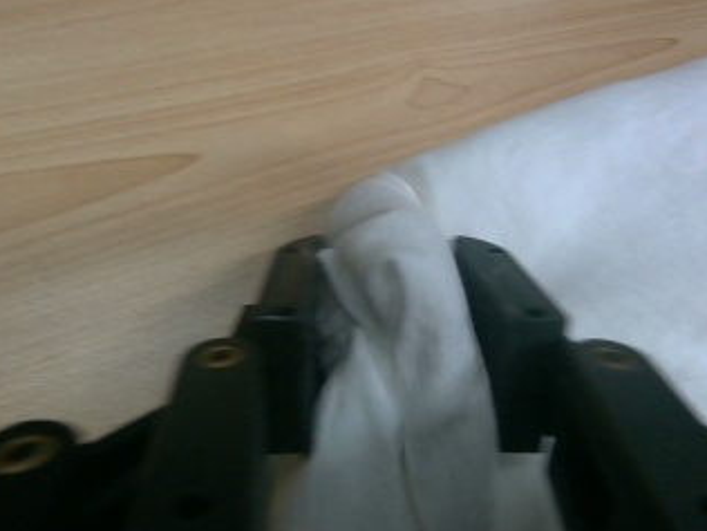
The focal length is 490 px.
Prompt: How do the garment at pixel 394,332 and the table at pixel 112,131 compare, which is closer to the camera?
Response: the garment

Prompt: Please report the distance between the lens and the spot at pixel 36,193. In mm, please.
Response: 112 millimeters

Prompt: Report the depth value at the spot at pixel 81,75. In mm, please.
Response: 129 millimeters

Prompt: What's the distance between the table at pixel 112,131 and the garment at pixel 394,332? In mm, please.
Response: 90 millimeters

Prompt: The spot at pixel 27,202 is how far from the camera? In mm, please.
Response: 111 millimeters

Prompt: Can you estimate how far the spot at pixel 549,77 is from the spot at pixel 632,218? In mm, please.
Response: 55 millimeters

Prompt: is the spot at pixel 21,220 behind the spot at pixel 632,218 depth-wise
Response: nope

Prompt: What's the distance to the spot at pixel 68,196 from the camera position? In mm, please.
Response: 113 millimeters

